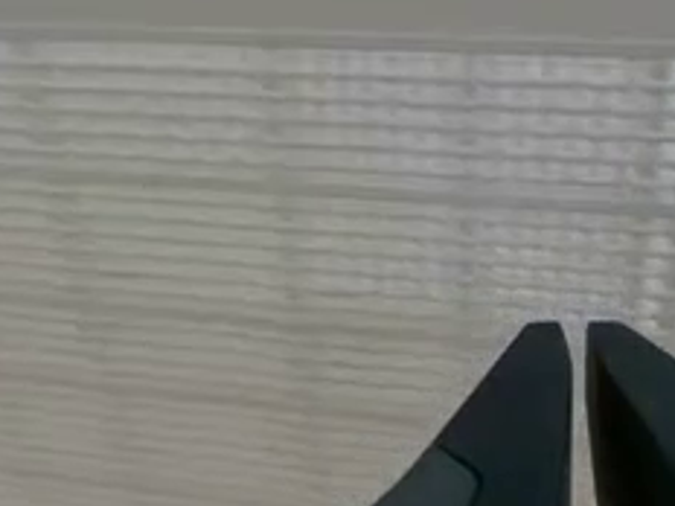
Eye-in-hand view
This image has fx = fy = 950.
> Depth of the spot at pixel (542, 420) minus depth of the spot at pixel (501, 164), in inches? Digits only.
-2.5
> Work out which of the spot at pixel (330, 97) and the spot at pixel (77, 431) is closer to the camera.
spot at pixel (330, 97)
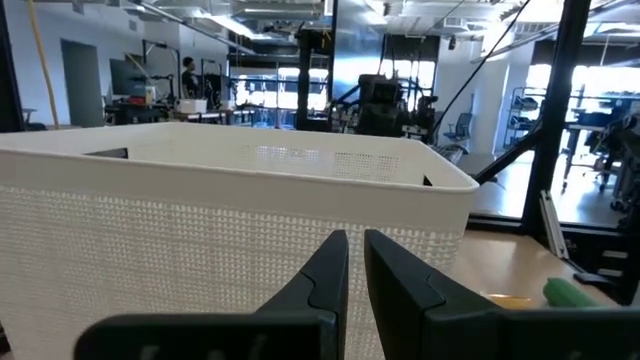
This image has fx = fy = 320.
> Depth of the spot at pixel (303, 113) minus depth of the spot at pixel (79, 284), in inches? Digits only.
44.4
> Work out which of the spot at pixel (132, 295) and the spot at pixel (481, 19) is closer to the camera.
spot at pixel (132, 295)
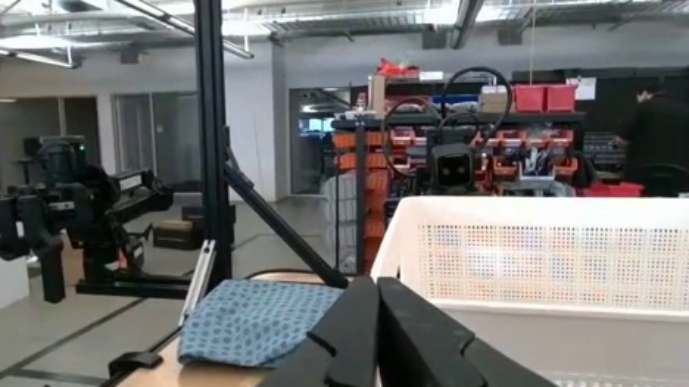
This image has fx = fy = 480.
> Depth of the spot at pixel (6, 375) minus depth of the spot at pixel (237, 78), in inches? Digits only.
-103.7
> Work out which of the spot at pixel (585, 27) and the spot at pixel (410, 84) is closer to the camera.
spot at pixel (410, 84)
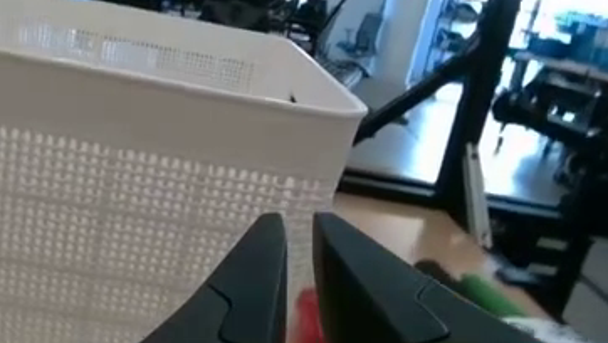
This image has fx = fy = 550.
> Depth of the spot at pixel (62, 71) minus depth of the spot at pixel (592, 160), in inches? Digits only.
-28.6
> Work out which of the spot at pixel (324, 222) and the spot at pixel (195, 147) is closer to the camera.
spot at pixel (324, 222)
